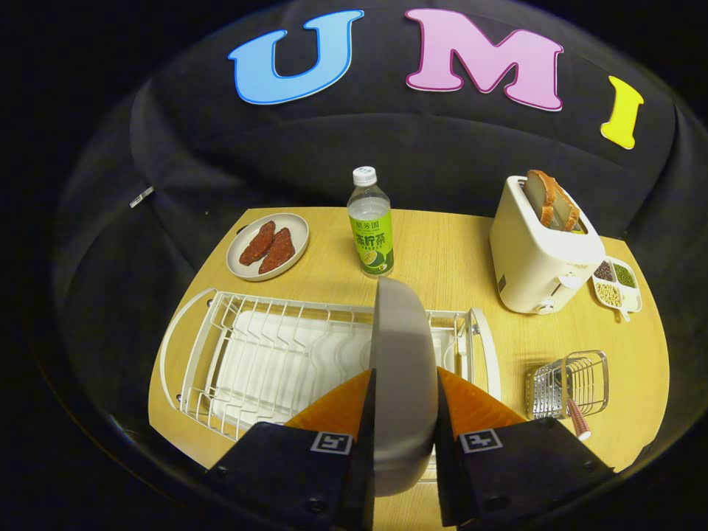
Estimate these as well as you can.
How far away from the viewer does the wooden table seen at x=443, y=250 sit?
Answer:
The camera is 0.449 metres from the wooden table seen at x=443, y=250.
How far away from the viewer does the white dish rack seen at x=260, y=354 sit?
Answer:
The camera is 0.332 metres from the white dish rack seen at x=260, y=354.
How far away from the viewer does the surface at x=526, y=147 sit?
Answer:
The camera is 0.374 metres from the surface at x=526, y=147.
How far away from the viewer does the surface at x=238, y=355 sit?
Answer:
The camera is 0.335 metres from the surface at x=238, y=355.
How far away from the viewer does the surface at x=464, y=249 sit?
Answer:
The camera is 0.441 metres from the surface at x=464, y=249.
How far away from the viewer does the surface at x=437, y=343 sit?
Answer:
The camera is 0.304 metres from the surface at x=437, y=343.
